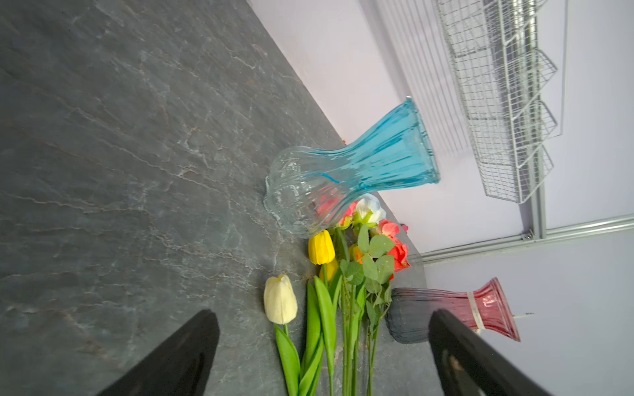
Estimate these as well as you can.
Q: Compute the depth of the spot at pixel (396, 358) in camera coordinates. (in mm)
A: 465 mm
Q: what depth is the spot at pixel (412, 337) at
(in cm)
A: 45.4 cm
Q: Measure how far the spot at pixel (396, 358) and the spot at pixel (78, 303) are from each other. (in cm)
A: 52.0 cm
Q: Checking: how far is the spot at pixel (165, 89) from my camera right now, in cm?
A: 22.3 cm
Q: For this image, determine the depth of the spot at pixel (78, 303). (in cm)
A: 13.7 cm
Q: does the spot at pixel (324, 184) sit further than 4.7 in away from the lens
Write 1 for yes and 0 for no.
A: 1
